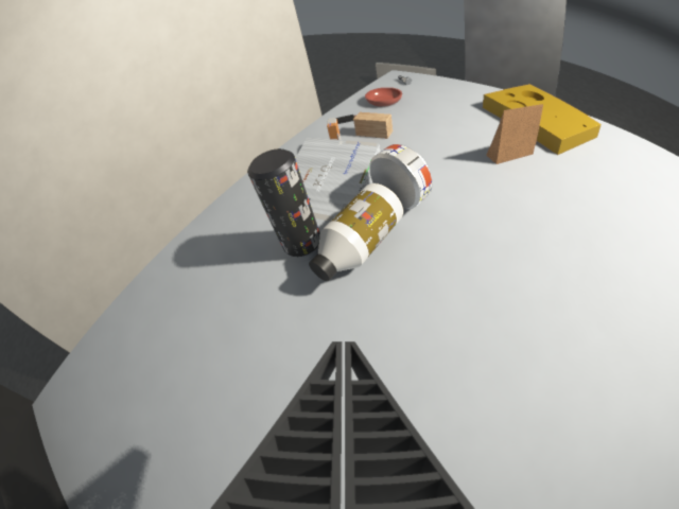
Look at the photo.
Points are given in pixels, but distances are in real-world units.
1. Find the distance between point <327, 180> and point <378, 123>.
16.3cm.
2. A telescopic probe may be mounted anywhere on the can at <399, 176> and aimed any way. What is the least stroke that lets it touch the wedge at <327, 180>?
1.6cm.
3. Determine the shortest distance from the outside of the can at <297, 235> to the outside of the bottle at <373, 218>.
1.5cm.
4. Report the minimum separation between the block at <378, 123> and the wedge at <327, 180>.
8.1cm.
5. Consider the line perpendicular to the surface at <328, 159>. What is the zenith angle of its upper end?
16°.
